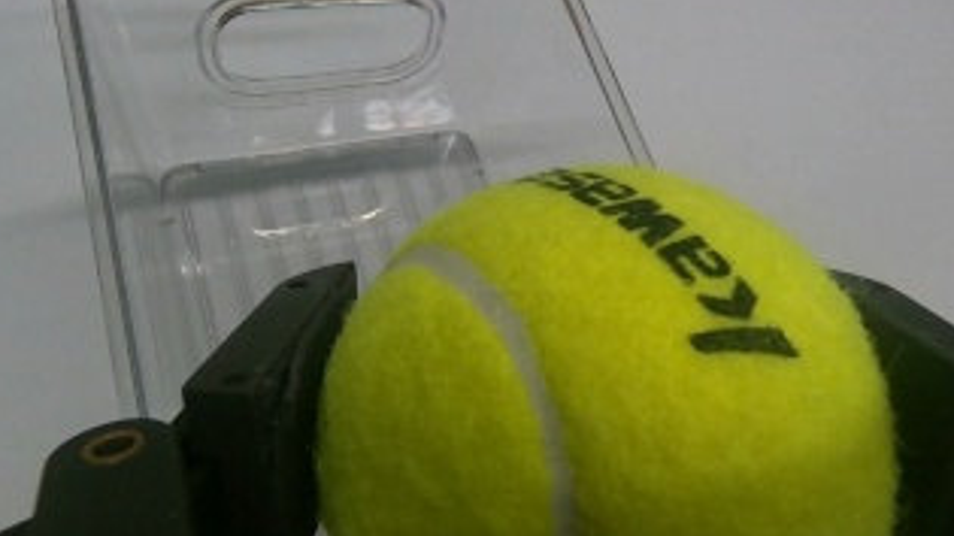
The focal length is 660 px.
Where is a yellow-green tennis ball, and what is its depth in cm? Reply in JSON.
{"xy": [604, 458], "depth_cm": 5.7}
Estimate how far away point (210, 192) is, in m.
0.185
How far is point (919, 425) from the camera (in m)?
0.079
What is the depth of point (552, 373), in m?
0.060
